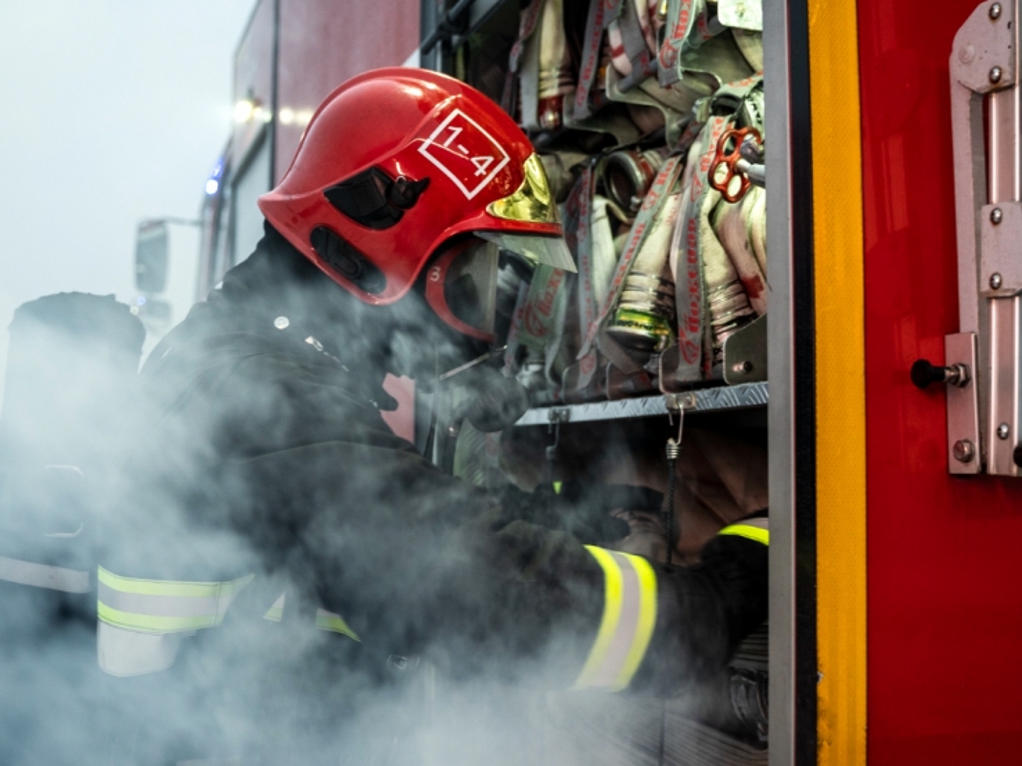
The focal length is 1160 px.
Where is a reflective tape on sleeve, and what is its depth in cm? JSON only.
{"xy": [165, 603], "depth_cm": 115.2}
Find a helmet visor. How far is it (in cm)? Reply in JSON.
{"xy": [533, 214], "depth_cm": 146.0}
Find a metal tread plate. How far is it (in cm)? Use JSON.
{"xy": [650, 406], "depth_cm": 146.4}
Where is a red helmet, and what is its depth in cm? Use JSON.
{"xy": [414, 191], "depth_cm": 140.0}
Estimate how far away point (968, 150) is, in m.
0.964
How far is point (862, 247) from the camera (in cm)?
96.7
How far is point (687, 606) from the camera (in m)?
1.095
